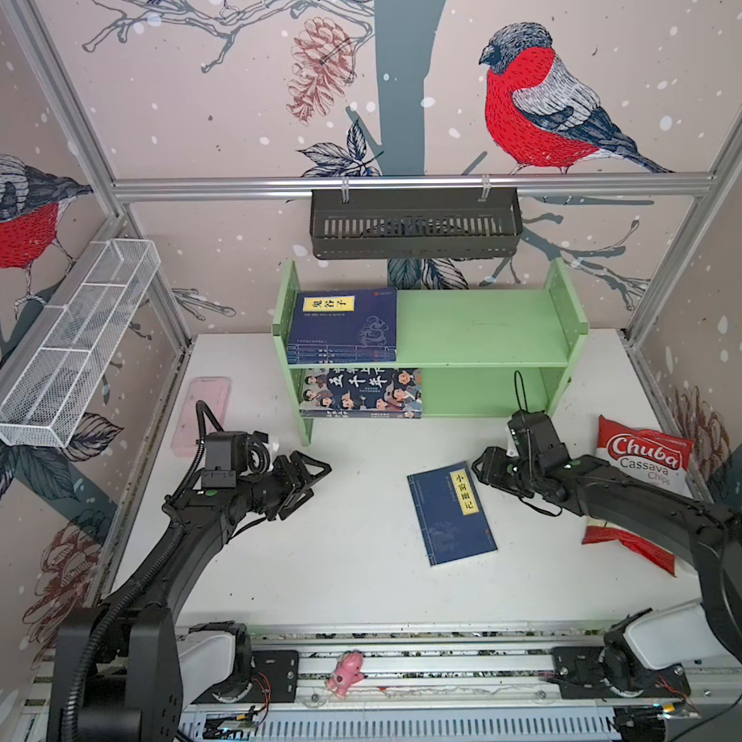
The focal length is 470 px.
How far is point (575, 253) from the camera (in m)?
1.094
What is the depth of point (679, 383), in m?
1.088
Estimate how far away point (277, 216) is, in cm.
101.7
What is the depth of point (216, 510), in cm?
60.3
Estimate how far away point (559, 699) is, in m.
0.728
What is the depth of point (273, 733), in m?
0.702
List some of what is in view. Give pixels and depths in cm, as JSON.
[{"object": "illustrated Chinese history book", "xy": [326, 392], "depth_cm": 92.3}, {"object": "black hanging wire basket", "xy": [361, 224], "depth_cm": 107.7}, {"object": "pink pig toy", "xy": [349, 671], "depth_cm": 73.3}, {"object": "aluminium mounting rail", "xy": [499, 670], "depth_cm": 75.9}]
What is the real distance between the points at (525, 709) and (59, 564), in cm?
80.0
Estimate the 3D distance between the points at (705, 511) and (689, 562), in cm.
5.5
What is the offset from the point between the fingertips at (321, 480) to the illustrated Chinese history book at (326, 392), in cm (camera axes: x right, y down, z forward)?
-0.1, -15.5, 7.2
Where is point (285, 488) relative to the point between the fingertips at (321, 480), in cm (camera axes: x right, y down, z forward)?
-4.6, -0.8, -9.4
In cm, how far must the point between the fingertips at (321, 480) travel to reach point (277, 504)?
10.9
